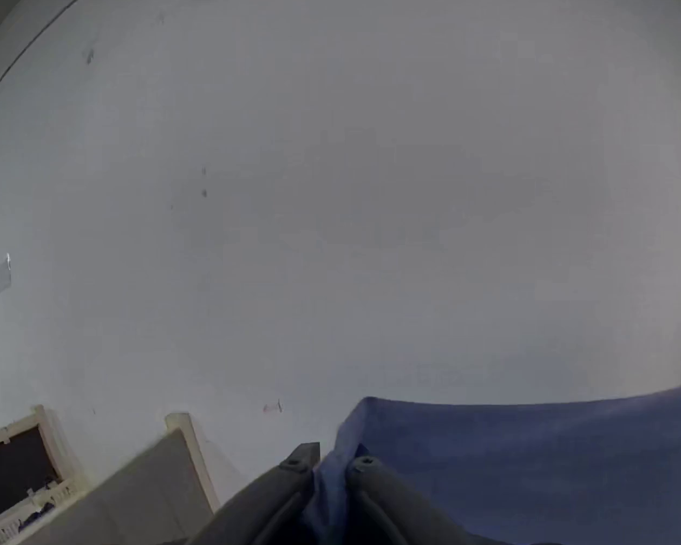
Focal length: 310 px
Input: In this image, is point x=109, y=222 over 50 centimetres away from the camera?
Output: yes
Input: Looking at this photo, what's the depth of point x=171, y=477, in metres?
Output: approx. 0.556 metres
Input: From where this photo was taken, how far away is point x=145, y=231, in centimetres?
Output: approx. 72.6 centimetres
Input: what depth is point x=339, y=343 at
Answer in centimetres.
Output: approx. 64.5 centimetres
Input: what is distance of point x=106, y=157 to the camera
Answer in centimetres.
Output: approx. 75.6 centimetres
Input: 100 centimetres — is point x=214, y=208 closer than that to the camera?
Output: yes
